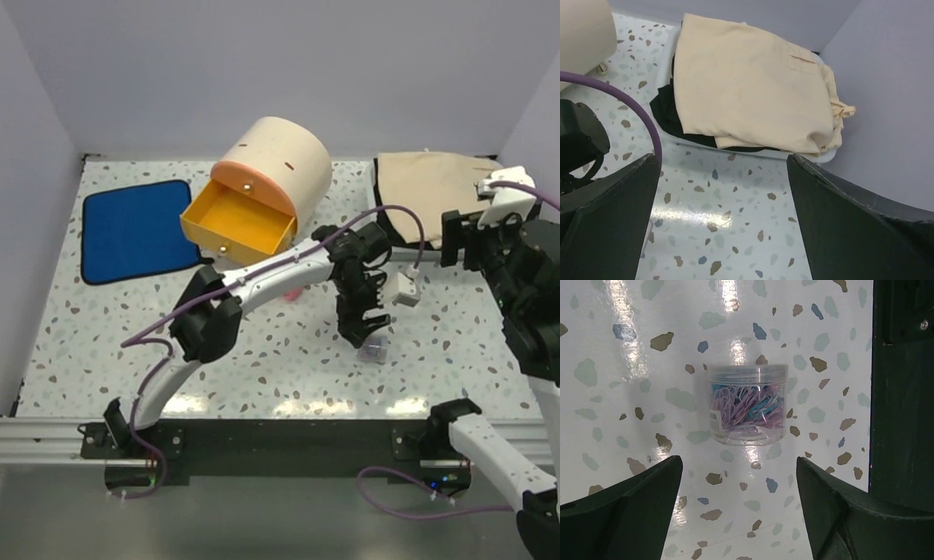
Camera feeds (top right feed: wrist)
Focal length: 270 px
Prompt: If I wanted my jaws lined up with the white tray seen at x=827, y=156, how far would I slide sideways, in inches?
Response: right 7.4

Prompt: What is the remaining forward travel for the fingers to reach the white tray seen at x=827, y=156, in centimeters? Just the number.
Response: 18.4

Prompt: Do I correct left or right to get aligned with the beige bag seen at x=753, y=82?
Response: right

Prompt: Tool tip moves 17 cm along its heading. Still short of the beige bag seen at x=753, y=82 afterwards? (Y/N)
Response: Y

